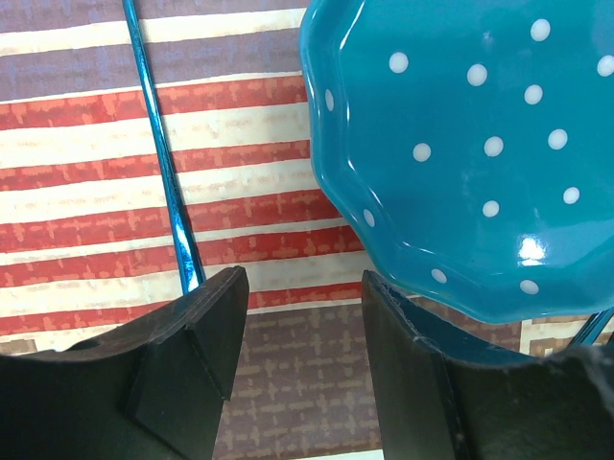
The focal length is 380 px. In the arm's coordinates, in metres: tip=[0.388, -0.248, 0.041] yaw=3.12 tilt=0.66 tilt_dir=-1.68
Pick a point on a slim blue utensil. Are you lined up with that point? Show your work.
Slim blue utensil: at (190, 268)
Spot straight below the gripper: (298, 255)
Gap right in the picture ≈ -0.050 m
Gap up in the picture ≈ -0.005 m
Picture right, in the arm's axes = (cos(yaw), sin(yaw)) = (cos(3.12), sin(3.12)) = (-1.000, 0.022)
Picture up, in the arm's axes = (-sin(yaw), cos(yaw)) = (-0.022, -1.000)
Move = gap right × picture right + gap up × picture up = -0.050 × (-1.000, 0.022) + (-0.005) × (-0.022, -1.000) = (0.050, 0.004) m
Goal = tip + move = (0.388, -0.248) + (0.050, 0.004) = (0.438, -0.244) m
Length of the move = √(0.050² + 0.004²) = 0.050 m
Lined up (within 0.02 m)? 0.050 ≥ 0.02, so no
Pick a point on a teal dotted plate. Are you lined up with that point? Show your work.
Teal dotted plate: at (463, 112)
Spot straight below the gripper: (298, 255)
Gap right in the picture ≈ 0.068 m
Gap up in the picture ≈ 0.062 m
Picture right, in the arm's axes = (cos(yaw), sin(yaw)) = (cos(3.12), sin(3.12)) = (-1.000, 0.022)
Picture up, in the arm's axes = (-sin(yaw), cos(yaw)) = (-0.022, -1.000)
Move = gap right × picture right + gap up × picture up = 0.068 × (-1.000, 0.022) + 0.062 × (-0.022, -1.000) = (-0.069, -0.061) m
Goal = tip + move = (0.388, -0.248) + (-0.069, -0.061) = (0.319, -0.309) m
Length of the move = √((-0.069)² + (-0.061)²) = 0.092 m
Lined up (within 0.02 m)? 0.092 ≥ 0.02, so no
